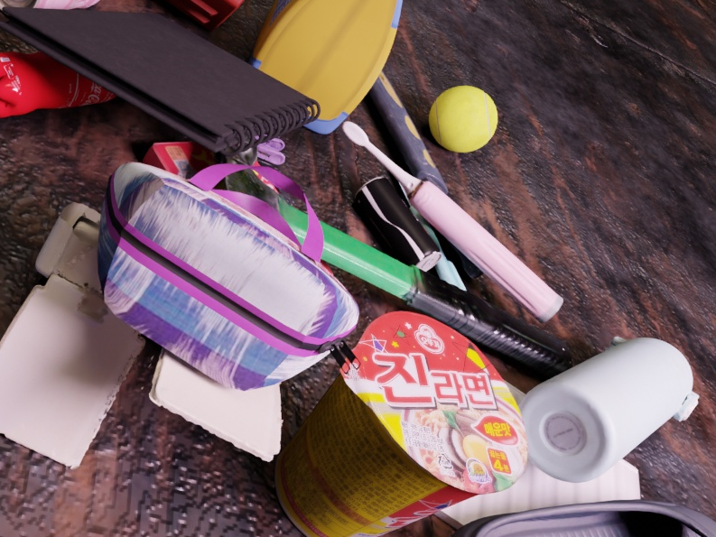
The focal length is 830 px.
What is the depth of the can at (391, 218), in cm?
66.5
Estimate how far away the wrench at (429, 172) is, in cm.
75.7
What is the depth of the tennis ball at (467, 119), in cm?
81.5
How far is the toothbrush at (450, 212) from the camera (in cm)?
66.1
